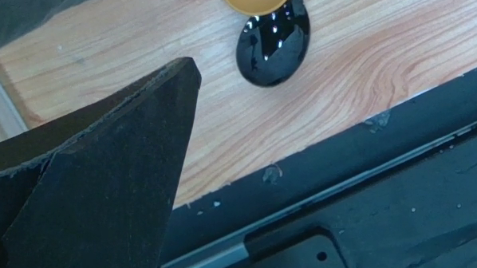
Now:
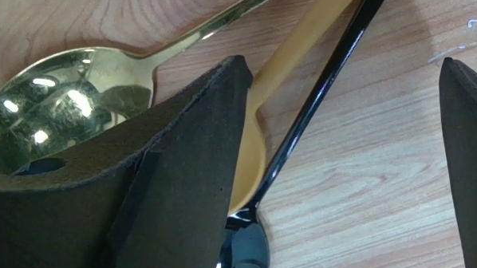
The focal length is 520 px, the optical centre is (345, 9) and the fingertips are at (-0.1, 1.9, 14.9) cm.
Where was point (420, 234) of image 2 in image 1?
[400, 15]
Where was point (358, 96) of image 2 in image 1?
out of view
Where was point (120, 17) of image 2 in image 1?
out of view
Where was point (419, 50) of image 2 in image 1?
out of view
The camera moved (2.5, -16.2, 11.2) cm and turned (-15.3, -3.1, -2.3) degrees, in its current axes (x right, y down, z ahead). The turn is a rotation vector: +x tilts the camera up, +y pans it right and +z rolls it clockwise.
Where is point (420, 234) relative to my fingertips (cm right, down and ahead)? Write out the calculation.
Match in image 1: (400, 15)
Lens distortion: small
Without the rotation = (400, 15) rotated by (15.3, 3.1, 2.3) degrees = (434, -124)
Parallax in y = -124 - 234 = -358 px
Pixels from centre = -124 - 9 = -133 px
Depth = (focal length * move down - pixels from centre * move ahead) / parallax = (520 * (-16.2) - (-133) * 11.2) / (-358) = (-8424 - (-1489.6)) / (-358) = -6934.4 / (-358) = 19.4 cm
Right of the camera = (x - centre x) * depth / focal length = (420 - 345) * 19.4 / 520 = 2.8 cm
Down from the camera = (y - centre y) * depth / focal length = (234 - 9) * 19.4 / 520 = 8.4 cm
Offset = (right, down, depth) - fingertips = (2.8, 8.4, 19.4) - (-0.1, 1.9, 14.9) = (2.9, 6.5, 4.5) cm
Between the fingers? no
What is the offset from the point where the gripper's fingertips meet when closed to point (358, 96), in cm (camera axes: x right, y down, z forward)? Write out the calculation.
Match in image 1: out of view, so can't triangulate
Depth by eye ~ 16.9 cm
Right of the camera = (x - centre x) * depth / focal length = (358 - 345) * 16.9 / 520 = 0.4 cm
Down from the camera = (y - centre y) * depth / focal length = (96 - 9) * 16.9 / 520 = 2.8 cm
Offset = (right, down, depth) - fingertips = (0.4, 2.8, 16.9) - (-0.1, 1.9, 14.9) = (0.5, 0.9, 2.0) cm
Between the fingers? no
